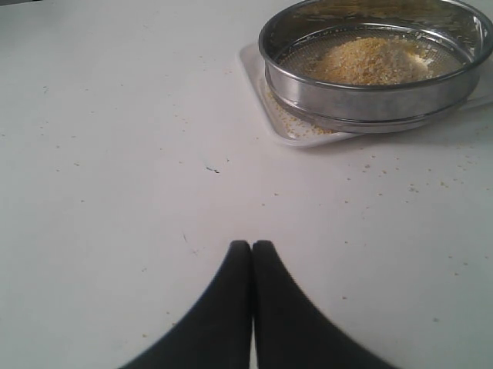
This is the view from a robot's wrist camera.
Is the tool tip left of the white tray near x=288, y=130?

Yes.

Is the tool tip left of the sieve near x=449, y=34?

Yes.

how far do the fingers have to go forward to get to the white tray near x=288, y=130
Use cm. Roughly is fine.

About 24 cm.

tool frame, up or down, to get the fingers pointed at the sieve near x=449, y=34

Up.

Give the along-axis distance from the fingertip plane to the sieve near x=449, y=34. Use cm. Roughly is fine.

About 31 cm.

